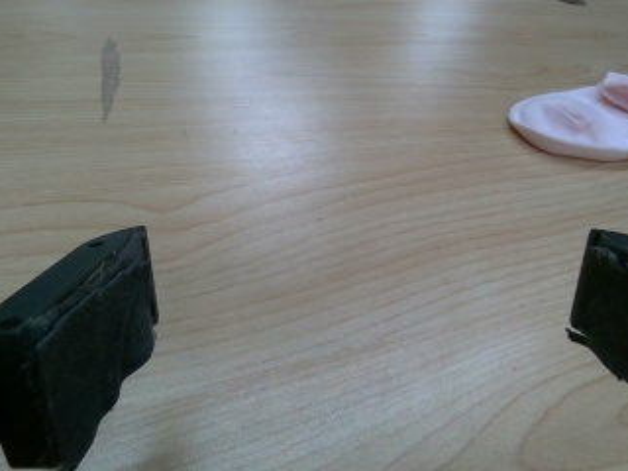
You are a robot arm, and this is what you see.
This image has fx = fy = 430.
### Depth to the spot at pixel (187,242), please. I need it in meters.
0.155

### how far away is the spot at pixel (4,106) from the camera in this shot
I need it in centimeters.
19.5

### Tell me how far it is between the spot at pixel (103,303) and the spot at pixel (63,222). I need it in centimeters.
10.1

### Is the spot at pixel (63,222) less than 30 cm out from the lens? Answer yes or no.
Yes.

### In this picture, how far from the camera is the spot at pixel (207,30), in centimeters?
28.2

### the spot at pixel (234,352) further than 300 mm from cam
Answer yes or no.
No.

